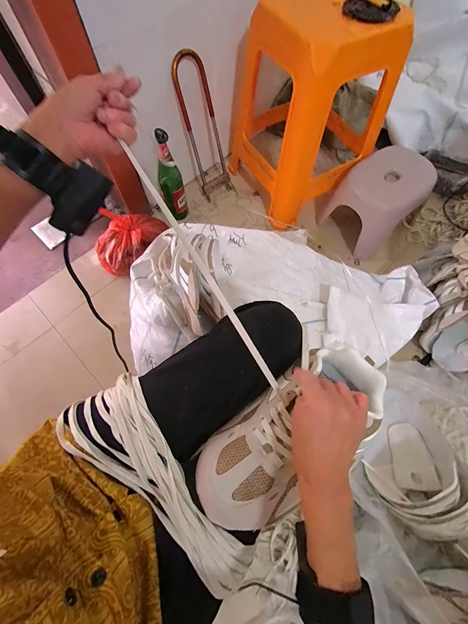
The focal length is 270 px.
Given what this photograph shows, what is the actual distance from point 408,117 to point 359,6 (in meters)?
0.529

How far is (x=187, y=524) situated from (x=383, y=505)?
19.32 inches

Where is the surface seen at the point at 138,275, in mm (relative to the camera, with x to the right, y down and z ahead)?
(-252, -96, 722)

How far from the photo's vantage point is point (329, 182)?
851 millimetres

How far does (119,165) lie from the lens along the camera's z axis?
2.549 ft

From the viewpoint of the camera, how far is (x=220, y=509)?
0.983ft

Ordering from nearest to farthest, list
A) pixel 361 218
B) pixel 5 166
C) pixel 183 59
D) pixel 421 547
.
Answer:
pixel 5 166 < pixel 421 547 < pixel 183 59 < pixel 361 218

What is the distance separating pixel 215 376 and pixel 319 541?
191mm

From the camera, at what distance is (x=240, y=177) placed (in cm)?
107.1

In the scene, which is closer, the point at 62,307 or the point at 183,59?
the point at 183,59

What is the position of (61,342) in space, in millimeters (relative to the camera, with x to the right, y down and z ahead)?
(-479, 86, 757)

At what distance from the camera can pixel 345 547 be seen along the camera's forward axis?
0.229 meters

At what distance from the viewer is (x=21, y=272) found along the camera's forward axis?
0.855 m

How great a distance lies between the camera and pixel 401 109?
38.04 inches

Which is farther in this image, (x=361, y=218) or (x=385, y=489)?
(x=361, y=218)

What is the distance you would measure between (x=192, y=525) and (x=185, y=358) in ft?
0.612

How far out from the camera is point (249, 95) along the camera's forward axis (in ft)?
2.690

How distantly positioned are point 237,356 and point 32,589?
0.257m

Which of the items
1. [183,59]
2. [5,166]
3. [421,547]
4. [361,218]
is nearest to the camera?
[5,166]

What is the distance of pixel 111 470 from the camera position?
33.0cm

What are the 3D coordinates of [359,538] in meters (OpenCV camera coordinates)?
(0.259, 0.466, 0.562)

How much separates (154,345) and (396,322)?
65.0 centimetres
